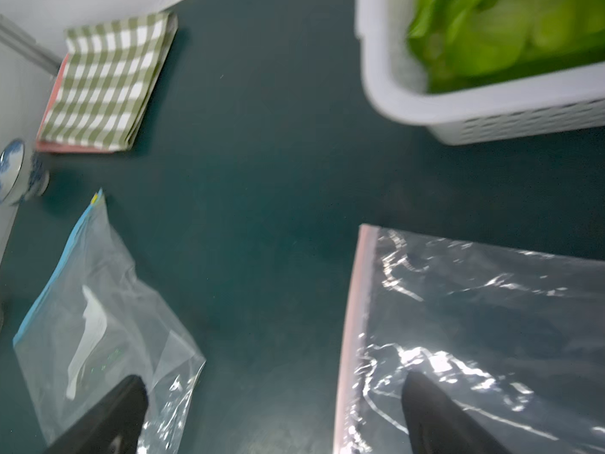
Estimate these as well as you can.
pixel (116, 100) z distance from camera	45.8 cm
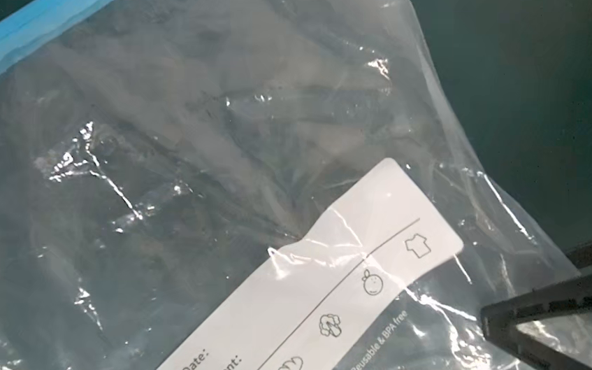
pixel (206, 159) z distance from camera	20.8 cm
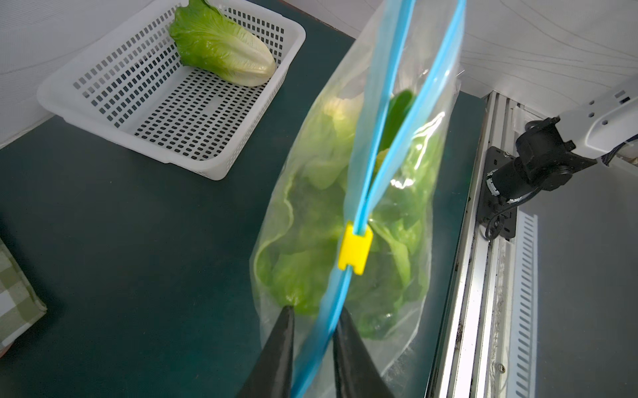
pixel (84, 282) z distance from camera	29.3 cm
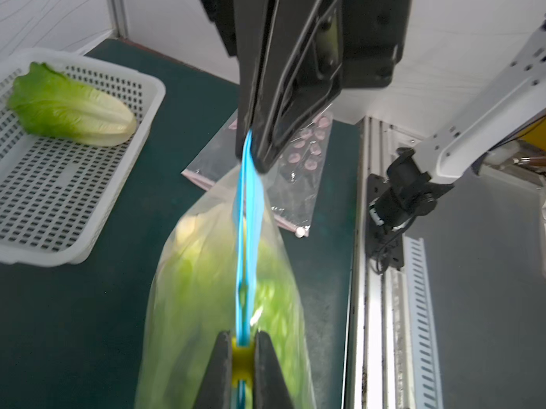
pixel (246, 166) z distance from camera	11.0 cm
